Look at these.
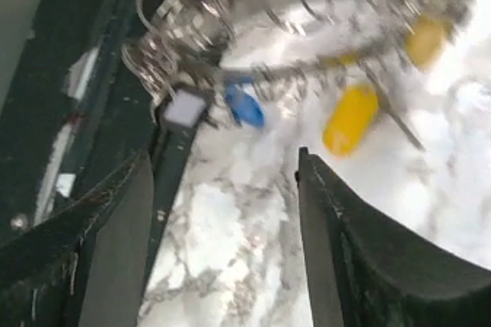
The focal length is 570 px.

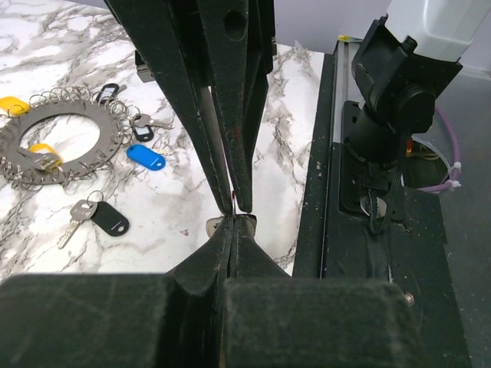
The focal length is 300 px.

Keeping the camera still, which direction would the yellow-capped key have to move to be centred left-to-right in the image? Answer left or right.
Right.
